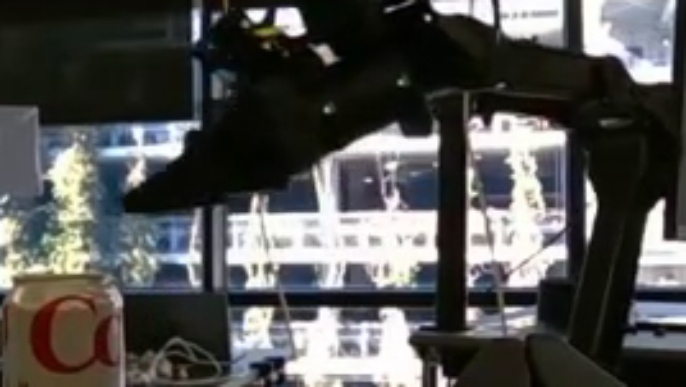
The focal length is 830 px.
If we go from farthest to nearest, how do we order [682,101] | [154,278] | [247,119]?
1. [154,278]
2. [682,101]
3. [247,119]

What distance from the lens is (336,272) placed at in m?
3.288

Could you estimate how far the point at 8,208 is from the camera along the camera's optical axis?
3.579m

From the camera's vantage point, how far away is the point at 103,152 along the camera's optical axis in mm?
3511

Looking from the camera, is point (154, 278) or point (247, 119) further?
point (154, 278)

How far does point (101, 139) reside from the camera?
3.519 metres

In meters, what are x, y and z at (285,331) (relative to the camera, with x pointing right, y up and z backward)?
(-0.223, -0.554, -3.324)

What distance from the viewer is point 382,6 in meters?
0.583

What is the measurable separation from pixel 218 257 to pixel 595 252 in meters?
2.760

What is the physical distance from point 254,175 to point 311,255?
2826 mm

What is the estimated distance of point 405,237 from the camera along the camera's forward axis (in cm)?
323.7

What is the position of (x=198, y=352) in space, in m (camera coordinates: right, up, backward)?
(-0.424, -0.474, -2.492)

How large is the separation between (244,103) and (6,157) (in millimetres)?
3222

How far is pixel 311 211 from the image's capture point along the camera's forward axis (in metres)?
3.330

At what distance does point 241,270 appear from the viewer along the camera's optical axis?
3.373 meters

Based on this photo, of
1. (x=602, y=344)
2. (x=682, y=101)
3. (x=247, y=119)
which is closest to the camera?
(x=247, y=119)

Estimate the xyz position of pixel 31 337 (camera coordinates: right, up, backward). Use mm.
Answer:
(-178, -83, -492)

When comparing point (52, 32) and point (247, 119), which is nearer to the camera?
point (247, 119)

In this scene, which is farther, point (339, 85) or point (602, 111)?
point (602, 111)

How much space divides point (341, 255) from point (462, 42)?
8.899ft

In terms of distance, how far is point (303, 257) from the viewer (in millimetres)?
3324

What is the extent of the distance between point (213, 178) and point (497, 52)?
10.24 inches

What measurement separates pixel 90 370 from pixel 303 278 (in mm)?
2832
